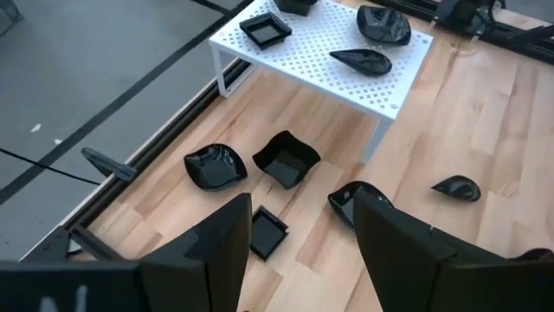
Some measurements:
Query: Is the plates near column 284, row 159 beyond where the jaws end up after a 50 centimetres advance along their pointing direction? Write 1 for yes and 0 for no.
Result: 0
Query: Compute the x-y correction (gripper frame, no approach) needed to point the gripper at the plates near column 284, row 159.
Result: left by 0.3 centimetres and down by 10.9 centimetres
